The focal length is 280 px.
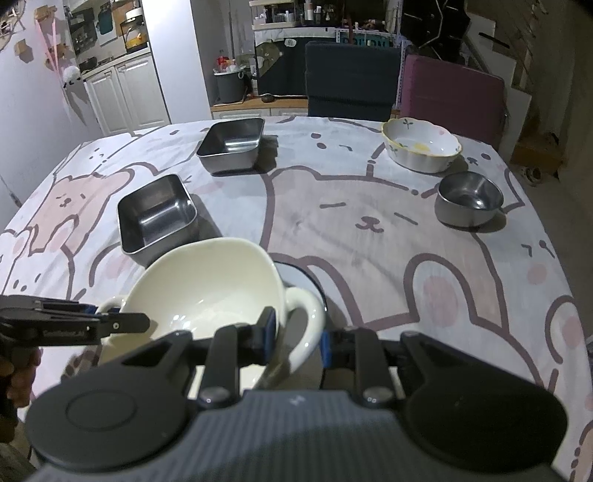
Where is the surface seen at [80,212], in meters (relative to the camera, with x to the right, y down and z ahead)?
(-0.417, -0.076, 0.406)

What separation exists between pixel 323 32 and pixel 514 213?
182.3 centimetres

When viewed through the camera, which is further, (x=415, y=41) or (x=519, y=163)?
(x=519, y=163)

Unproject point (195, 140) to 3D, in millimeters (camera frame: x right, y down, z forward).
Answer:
(-216, -237, 522)

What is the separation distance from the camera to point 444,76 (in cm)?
127.9

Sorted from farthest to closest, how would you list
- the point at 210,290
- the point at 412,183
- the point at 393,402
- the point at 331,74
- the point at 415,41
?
the point at 415,41
the point at 331,74
the point at 412,183
the point at 210,290
the point at 393,402

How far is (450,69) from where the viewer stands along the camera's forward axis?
1.237 metres

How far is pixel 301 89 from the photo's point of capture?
1.835 metres

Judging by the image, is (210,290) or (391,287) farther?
(391,287)

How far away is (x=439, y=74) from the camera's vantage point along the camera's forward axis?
1.277 m

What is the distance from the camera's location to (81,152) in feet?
1.981

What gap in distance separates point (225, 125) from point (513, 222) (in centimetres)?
53.2

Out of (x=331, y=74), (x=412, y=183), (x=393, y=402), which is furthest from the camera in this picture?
(x=331, y=74)

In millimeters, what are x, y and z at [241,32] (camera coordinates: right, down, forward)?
(-472, -1872, 1753)

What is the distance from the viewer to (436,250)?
1.005ft

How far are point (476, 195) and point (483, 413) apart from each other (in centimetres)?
40.1

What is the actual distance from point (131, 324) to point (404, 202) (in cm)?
36.1

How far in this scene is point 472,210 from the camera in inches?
11.52

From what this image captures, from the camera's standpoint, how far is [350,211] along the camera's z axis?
35.7 centimetres

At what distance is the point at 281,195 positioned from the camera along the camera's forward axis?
38.5cm

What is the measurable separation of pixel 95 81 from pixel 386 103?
2.616 meters

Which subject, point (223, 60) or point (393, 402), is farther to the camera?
point (223, 60)

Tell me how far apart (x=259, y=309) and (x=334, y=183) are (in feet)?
0.882
